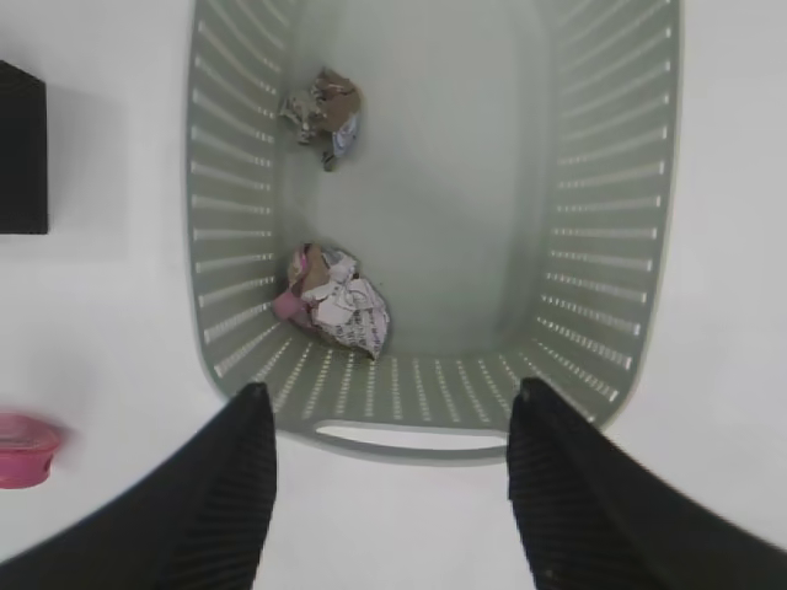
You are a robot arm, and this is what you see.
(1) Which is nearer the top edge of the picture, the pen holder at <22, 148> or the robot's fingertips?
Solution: The pen holder at <22, 148>.
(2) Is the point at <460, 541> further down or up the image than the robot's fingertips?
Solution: Down.
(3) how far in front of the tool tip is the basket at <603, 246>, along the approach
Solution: Approx. 116 mm.
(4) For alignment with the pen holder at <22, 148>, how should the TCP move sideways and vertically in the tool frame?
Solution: 153 mm left, then 14 mm up.
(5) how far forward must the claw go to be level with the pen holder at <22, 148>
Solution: Approx. 163 mm.
